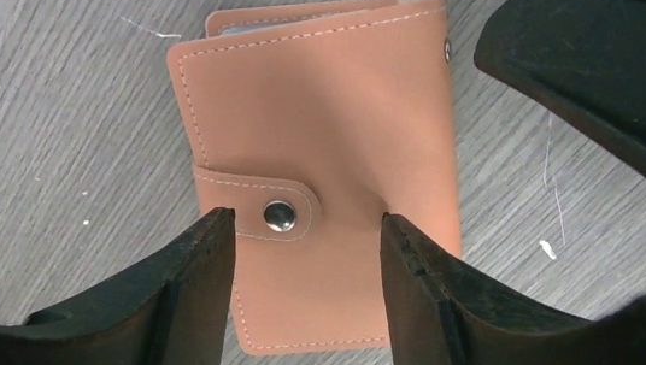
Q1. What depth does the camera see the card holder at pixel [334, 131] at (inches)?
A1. It's 5.8 inches away.

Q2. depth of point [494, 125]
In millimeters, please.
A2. It's 165 millimeters away.

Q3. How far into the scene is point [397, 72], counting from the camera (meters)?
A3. That's 0.140 meters.

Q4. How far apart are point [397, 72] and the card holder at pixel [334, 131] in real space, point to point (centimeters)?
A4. It's about 2.4 centimeters.

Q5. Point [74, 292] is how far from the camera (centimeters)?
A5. 20.2 centimeters, roughly.

